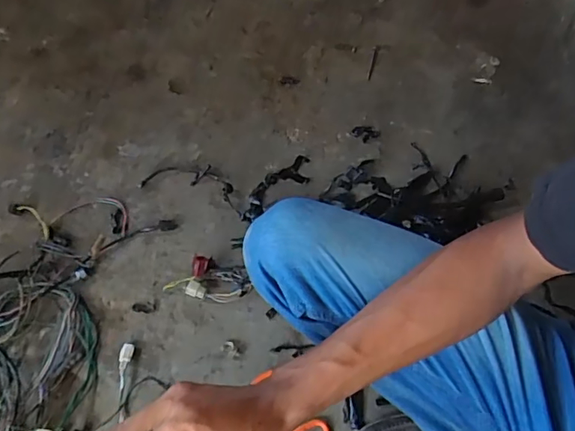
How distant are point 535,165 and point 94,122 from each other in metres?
0.904

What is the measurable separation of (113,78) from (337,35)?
1.715ft

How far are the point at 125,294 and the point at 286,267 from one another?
460 millimetres

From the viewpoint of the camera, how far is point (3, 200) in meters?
0.963

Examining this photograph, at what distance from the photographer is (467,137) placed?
3.324 ft

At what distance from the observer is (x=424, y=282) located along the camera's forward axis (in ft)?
1.455

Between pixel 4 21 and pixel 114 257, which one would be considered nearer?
pixel 114 257

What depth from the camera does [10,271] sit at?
0.845 metres

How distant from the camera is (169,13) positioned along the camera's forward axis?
1228 mm

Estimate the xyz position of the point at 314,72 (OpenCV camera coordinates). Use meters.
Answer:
(0.061, -0.323, 1.122)

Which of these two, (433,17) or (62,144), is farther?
(433,17)

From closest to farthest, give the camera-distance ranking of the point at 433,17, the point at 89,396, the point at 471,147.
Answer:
the point at 89,396
the point at 471,147
the point at 433,17

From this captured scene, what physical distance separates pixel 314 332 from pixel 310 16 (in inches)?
37.11

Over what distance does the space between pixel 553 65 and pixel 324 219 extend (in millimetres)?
866

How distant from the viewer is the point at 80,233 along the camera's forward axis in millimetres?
922

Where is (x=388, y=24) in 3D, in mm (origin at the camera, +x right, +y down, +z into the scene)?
(241, -457, 1175)

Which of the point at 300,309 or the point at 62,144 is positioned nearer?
the point at 300,309

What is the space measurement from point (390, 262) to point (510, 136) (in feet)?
2.190

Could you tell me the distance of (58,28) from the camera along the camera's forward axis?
1227mm

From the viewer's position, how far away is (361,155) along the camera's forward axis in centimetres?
99.5

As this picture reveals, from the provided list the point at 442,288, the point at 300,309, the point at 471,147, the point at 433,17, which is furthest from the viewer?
the point at 433,17

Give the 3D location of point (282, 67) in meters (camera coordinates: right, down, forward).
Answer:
(-0.010, -0.340, 1.140)

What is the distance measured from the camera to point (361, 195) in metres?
0.934
